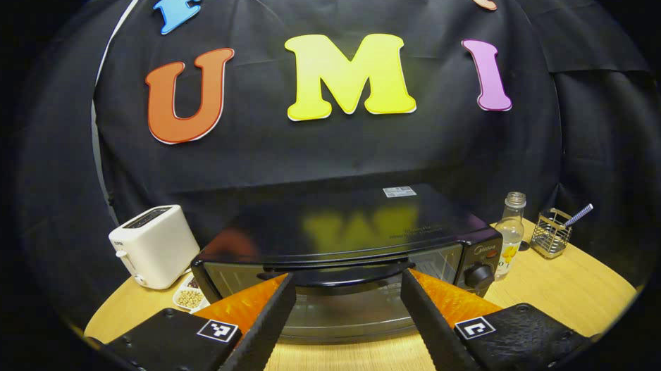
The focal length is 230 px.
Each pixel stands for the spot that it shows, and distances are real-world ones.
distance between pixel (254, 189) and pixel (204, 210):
16.9 cm.
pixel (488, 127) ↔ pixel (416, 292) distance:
63.5 cm.
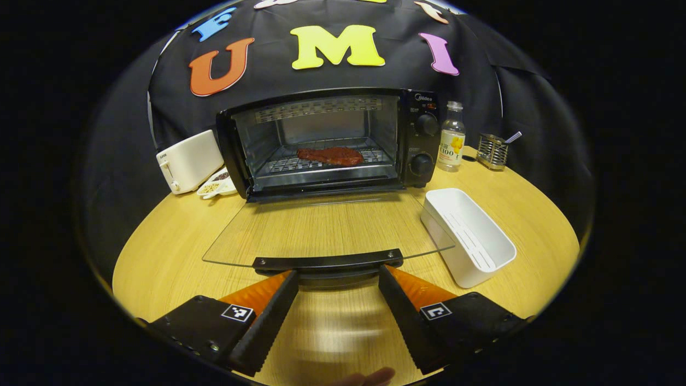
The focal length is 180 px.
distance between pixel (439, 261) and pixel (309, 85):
62.4 cm.
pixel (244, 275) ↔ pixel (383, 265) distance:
15.8 cm.
